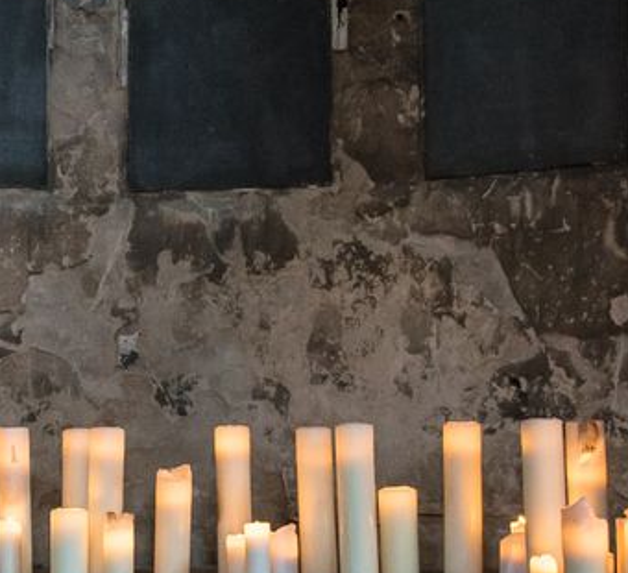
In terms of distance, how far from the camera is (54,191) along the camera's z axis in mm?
5341

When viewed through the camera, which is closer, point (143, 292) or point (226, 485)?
point (226, 485)

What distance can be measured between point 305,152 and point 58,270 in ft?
2.90

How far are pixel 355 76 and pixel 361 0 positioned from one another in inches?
9.7

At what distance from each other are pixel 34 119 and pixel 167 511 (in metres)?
1.68

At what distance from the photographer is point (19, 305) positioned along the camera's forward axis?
525 cm

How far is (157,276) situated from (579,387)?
1.40 meters

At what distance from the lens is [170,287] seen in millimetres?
5277

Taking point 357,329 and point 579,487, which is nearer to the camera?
point 579,487

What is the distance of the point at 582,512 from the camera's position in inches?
141

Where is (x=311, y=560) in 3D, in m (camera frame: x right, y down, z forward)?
(-0.01, 0.71, 4.21)

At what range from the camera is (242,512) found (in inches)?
170

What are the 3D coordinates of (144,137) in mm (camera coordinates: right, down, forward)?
(-553, -486, 5388)

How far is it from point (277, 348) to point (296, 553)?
1152 mm

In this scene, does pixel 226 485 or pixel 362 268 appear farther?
pixel 362 268

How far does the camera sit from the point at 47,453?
5.23 m

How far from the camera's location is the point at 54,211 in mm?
5323

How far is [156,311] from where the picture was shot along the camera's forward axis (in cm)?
527

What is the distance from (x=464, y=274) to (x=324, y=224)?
50 cm

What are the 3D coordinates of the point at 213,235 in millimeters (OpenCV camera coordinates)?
(-325, -163, 5293)

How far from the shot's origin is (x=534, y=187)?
16.4 feet
